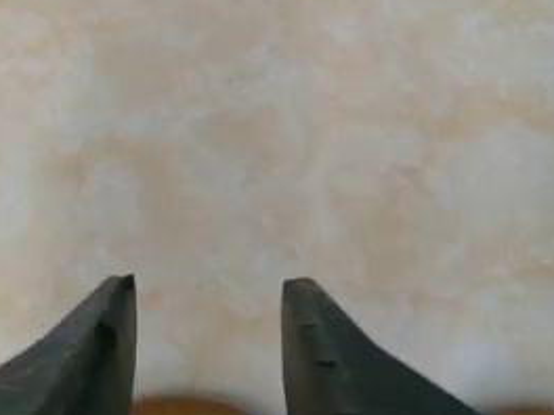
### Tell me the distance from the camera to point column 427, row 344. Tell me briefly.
Roughly 28.0 centimetres.

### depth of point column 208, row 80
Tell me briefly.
Approximately 30.8 centimetres.

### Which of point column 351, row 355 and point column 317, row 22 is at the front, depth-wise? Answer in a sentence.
Point column 351, row 355 is the nearer one.

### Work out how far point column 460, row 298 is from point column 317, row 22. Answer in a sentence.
I'd say 11.3 centimetres.

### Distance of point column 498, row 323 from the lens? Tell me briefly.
27.8 centimetres, roughly.

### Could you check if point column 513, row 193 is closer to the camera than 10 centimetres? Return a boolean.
false

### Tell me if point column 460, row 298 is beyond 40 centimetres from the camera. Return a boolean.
false

